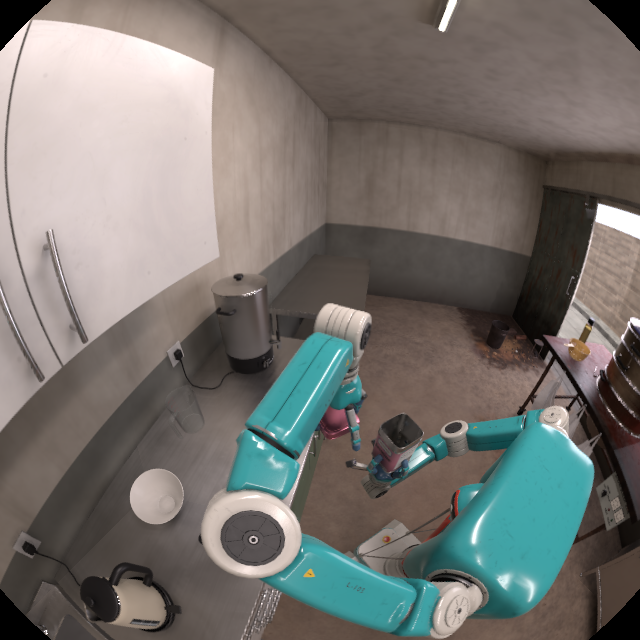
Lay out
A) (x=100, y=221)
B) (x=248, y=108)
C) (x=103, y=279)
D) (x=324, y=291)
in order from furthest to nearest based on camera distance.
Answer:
1. (x=324, y=291)
2. (x=248, y=108)
3. (x=103, y=279)
4. (x=100, y=221)

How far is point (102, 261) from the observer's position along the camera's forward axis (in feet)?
0.97

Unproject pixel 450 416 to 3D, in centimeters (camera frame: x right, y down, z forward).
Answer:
(115.1, 85.1, 190.4)

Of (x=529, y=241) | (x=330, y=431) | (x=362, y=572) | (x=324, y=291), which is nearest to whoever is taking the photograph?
(x=362, y=572)

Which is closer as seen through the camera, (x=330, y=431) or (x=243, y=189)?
(x=330, y=431)

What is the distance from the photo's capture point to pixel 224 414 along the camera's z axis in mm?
889

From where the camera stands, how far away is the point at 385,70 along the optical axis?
1179 mm

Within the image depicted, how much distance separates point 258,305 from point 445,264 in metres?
3.37

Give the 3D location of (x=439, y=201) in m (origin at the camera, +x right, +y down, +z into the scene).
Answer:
(1.685, -1.671, 3.006)

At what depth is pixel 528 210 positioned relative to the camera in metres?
2.63

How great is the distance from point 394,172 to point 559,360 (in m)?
2.99

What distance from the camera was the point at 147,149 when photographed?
1.039ft

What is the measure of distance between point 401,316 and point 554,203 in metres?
2.93

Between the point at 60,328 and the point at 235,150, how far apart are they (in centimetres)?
124.4

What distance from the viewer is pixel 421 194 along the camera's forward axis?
9.927 feet

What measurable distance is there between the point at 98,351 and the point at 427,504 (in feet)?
6.33

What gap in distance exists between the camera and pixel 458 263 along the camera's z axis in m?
3.38

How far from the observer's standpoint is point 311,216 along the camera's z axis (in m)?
2.75

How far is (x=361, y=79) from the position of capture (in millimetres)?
1400

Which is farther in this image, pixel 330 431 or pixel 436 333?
pixel 436 333

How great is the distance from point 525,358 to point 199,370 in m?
3.60

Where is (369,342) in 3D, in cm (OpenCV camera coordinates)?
(57.3, 26.1, 287.1)

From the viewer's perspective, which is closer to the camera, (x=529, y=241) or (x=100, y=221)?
(x=100, y=221)
